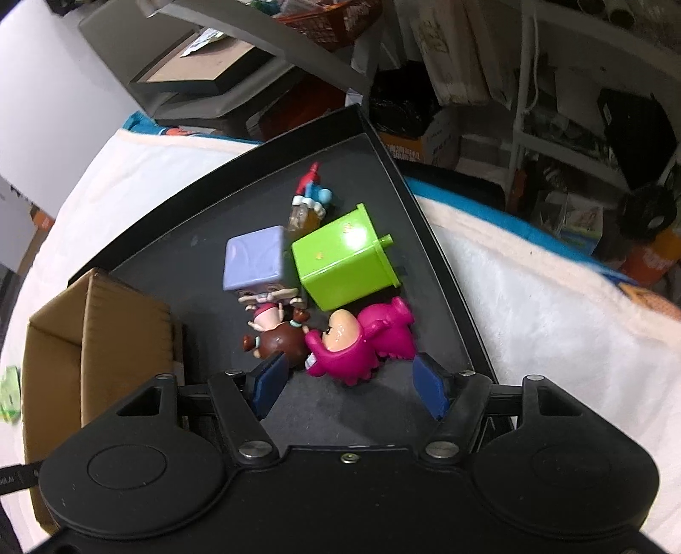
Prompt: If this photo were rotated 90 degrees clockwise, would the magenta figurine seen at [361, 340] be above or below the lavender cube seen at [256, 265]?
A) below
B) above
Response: A

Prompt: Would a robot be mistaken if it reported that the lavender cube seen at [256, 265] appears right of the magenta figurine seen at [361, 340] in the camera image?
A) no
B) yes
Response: B

